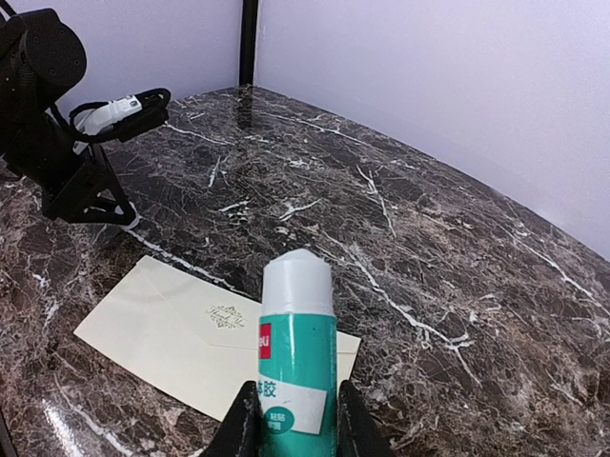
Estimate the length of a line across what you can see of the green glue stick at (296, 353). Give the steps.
Actual size ≈ 2.2 cm
Edge pixels: (258, 353), (337, 353)
Apparent size = 337 - 258 = 79 px
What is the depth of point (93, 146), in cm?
26.4
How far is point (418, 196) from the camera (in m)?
0.45
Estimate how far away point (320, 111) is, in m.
0.69
